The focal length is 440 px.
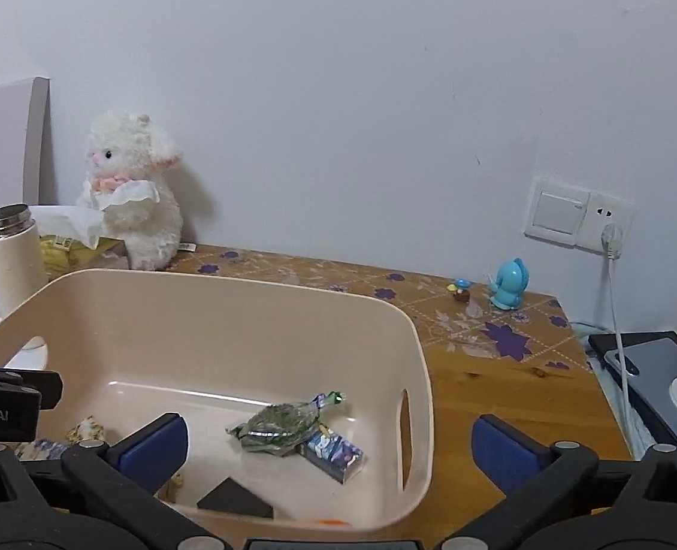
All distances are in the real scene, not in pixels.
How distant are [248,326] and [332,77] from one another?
1.266ft

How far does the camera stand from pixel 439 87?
56.0 cm

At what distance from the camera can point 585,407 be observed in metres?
0.420

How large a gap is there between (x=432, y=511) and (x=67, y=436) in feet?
0.981

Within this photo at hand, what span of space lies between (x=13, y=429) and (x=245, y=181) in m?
0.563

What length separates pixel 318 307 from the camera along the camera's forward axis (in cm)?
34.6

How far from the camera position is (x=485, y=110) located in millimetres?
564

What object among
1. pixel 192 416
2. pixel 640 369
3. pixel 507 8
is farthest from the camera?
pixel 640 369

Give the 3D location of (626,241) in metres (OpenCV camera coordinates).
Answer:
(0.459, -0.064, 0.607)

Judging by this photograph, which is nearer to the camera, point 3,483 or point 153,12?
point 3,483

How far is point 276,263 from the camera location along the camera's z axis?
660 mm

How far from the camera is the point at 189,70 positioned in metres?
0.586

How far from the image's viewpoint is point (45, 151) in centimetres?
66.0

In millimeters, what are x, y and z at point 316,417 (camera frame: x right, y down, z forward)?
(-17, 112, 342)

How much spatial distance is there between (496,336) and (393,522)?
407mm

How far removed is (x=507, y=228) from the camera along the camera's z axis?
2.072 feet

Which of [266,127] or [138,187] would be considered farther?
[266,127]

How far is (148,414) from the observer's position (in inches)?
14.04

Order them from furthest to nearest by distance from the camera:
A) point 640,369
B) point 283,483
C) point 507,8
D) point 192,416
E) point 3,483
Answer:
point 640,369
point 507,8
point 192,416
point 283,483
point 3,483

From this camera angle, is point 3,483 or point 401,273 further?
point 401,273

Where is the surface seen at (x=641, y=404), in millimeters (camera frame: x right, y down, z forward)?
(415, 166, 489)

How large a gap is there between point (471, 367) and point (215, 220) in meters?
0.444

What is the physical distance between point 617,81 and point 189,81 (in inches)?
24.42
